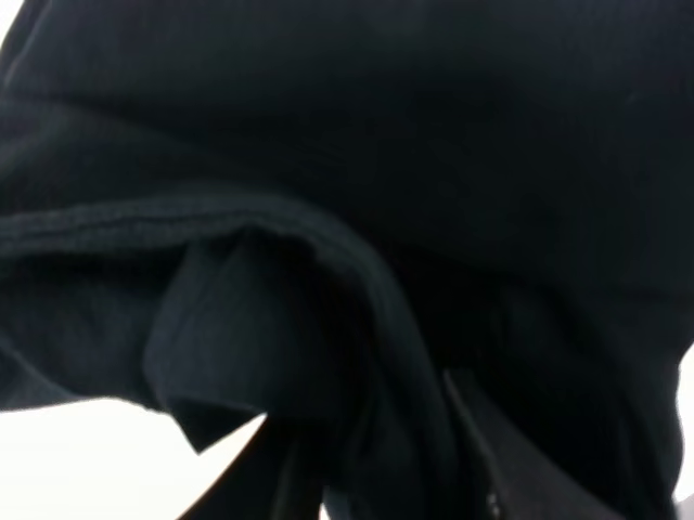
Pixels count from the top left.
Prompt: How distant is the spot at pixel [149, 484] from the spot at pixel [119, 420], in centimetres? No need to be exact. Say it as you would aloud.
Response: three centimetres

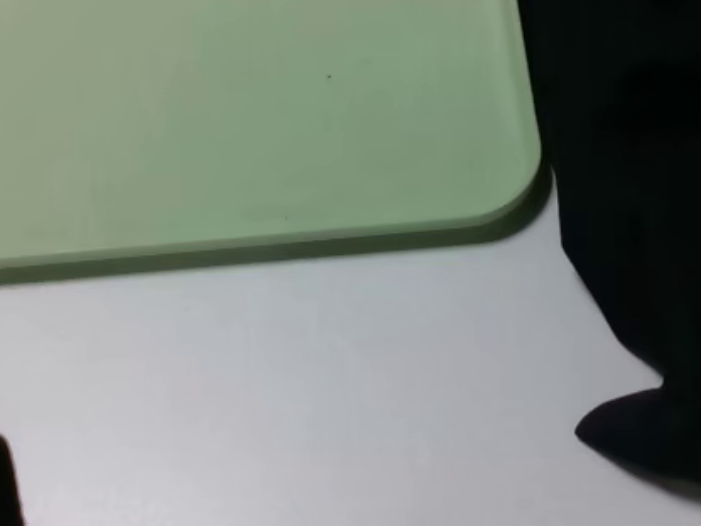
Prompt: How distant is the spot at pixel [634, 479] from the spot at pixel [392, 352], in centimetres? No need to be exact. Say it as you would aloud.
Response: ten centimetres

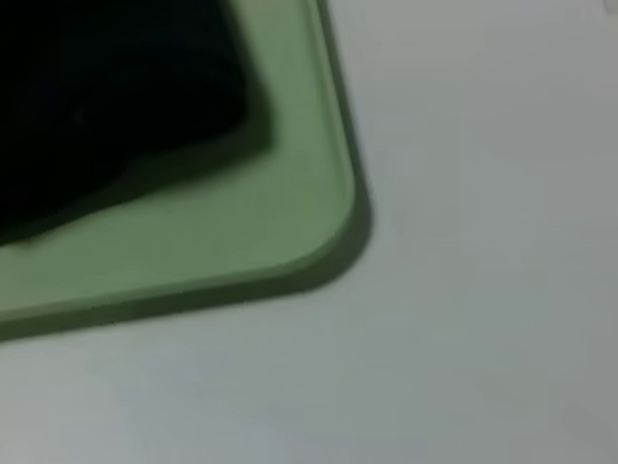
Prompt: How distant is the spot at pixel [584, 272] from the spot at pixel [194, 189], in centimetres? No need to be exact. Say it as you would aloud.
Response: fourteen centimetres

